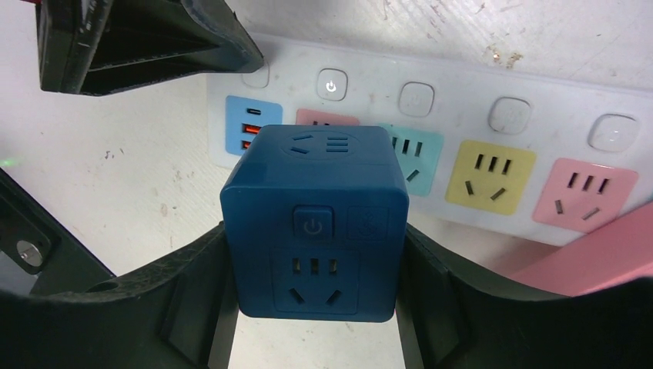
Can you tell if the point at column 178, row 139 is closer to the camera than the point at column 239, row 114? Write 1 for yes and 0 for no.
0
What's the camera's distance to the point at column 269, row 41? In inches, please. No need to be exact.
7
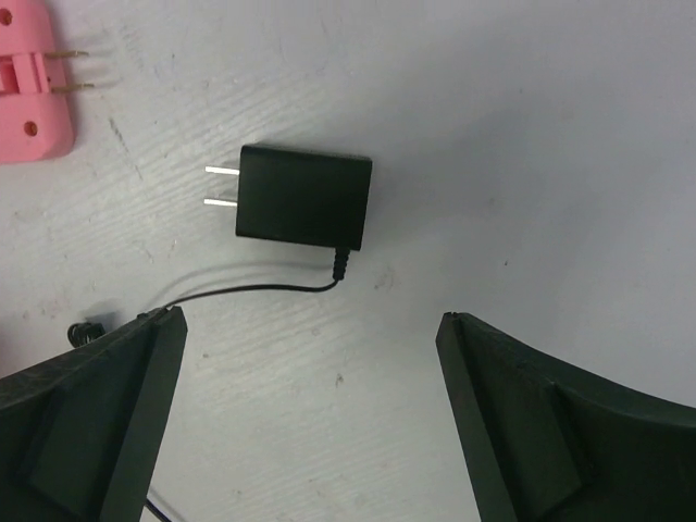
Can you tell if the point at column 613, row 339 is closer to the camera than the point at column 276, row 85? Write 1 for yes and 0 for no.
0
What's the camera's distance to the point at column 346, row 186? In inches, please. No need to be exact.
7
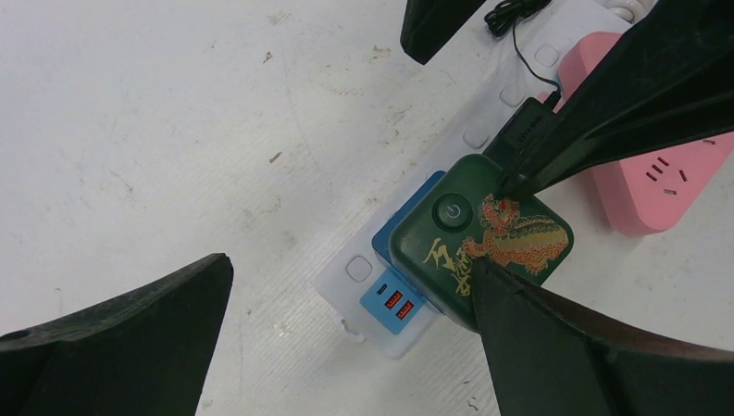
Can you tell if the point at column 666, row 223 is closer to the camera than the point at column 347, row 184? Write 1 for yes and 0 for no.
1
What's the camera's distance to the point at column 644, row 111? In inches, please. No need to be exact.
4
